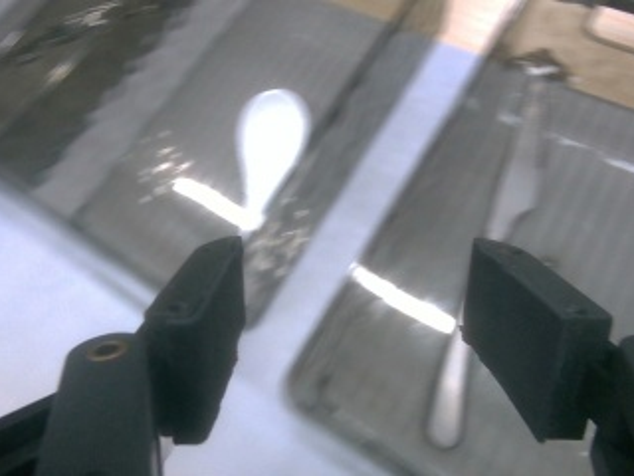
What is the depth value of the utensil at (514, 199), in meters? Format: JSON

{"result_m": 0.253}

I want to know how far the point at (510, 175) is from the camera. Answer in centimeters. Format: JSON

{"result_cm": 25.9}

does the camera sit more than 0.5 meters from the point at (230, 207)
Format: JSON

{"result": false}

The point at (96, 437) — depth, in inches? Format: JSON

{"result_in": 1.9}

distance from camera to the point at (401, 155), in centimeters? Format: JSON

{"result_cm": 27.4}

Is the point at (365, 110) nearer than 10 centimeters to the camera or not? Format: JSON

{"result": false}

